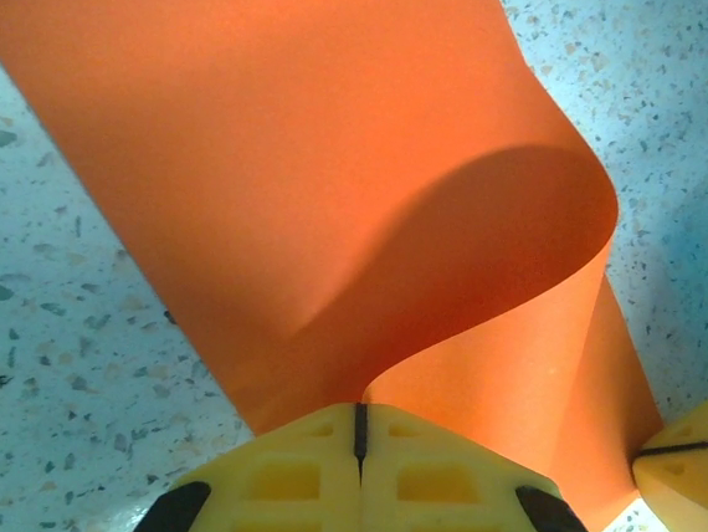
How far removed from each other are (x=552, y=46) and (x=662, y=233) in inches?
2.49

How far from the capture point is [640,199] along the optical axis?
13.3 cm

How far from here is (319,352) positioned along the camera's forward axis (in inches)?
4.12

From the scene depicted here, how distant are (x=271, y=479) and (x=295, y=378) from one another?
33mm

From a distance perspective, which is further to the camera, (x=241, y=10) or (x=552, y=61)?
(x=552, y=61)

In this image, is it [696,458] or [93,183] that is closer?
[93,183]

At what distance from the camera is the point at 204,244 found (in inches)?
3.72

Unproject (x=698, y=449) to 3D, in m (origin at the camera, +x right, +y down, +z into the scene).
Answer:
(0.091, 0.049, 0.128)

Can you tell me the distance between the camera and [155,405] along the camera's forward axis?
0.095 metres

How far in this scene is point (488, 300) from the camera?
0.117 meters

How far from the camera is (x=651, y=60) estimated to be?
12.9 centimetres

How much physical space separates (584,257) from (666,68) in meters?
0.059

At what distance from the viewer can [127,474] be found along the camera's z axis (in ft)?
0.311

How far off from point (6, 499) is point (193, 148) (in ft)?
0.238

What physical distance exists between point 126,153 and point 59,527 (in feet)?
0.235

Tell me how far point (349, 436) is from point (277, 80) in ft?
0.224

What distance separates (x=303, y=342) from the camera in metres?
0.103

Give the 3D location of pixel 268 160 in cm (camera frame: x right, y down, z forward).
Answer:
(-1.7, -2.1, 9.7)

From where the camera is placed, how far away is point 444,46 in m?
0.107

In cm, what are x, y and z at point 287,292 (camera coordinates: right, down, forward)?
(-1.4, 0.6, 10.1)
